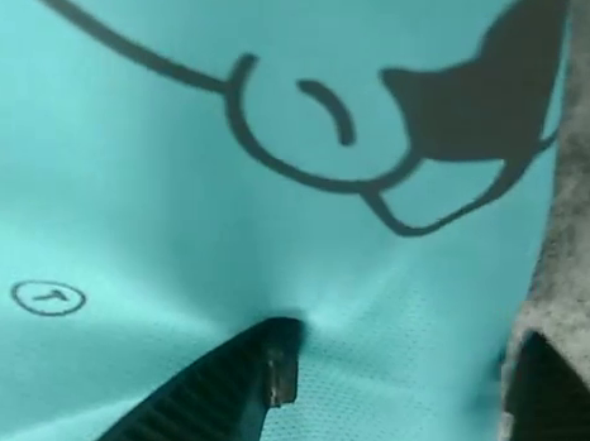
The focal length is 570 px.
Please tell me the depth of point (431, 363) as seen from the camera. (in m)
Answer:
Maybe 0.119 metres.
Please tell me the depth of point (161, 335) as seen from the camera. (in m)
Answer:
Maybe 0.121 metres.
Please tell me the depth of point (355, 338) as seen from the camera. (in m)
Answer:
Maybe 0.118 metres.
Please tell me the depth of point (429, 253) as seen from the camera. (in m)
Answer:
Maybe 0.105 metres.
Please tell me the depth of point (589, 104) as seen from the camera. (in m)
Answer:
Maybe 0.095 metres.
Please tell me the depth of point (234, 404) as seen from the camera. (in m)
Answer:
Maybe 0.100 metres.
